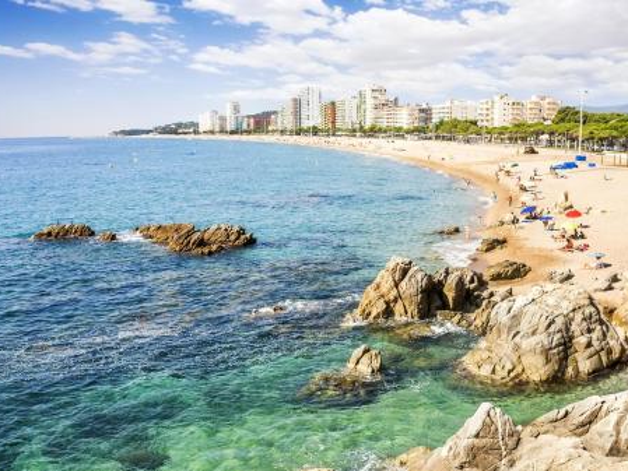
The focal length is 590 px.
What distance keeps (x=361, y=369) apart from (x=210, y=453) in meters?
7.65

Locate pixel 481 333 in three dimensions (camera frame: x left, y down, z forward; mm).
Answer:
(-8311, 4848, 28773)

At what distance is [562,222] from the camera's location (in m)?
48.8

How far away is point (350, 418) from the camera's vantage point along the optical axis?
69.2ft

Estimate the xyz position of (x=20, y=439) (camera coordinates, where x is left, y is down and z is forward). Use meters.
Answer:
(10.46, 7.28, 21.34)

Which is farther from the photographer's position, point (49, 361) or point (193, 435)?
point (49, 361)

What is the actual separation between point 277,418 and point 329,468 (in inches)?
161

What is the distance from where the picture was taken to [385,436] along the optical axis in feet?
65.0

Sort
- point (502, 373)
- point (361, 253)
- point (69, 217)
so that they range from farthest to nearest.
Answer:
point (69, 217), point (361, 253), point (502, 373)

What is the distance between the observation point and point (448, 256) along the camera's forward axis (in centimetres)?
4428

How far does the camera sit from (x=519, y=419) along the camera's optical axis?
20.5 meters

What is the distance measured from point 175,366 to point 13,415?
654 cm

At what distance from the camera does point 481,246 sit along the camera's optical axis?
45109 millimetres

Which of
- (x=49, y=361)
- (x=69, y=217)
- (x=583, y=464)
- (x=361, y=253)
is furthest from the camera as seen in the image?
(x=69, y=217)

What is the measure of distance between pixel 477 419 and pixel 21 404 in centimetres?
1827

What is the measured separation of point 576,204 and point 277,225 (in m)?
31.7

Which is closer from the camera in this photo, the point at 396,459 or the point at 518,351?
the point at 396,459

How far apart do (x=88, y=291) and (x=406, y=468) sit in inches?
1121

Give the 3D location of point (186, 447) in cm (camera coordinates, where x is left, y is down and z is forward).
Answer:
(431, 722, 2010)

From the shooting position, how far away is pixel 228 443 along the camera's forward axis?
2012 centimetres

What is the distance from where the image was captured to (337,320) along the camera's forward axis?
3163cm

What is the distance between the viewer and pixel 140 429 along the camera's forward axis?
21434mm

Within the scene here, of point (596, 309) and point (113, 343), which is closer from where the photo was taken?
point (596, 309)
